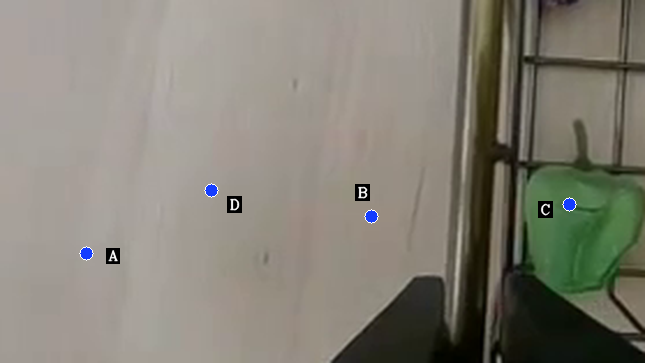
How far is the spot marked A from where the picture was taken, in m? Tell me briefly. The spot marked A sits 0.207 m from the camera.
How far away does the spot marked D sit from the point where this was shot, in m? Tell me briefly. Relative to the camera, the spot marked D sits at a depth of 0.205 m.
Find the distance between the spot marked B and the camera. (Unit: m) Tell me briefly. The distance between the lens and the spot marked B is 0.202 m.
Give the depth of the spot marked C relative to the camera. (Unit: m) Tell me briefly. The range from the camera to the spot marked C is 0.180 m.
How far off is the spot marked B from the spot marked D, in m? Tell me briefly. The distance from the spot marked D to the spot marked B is 0.043 m.
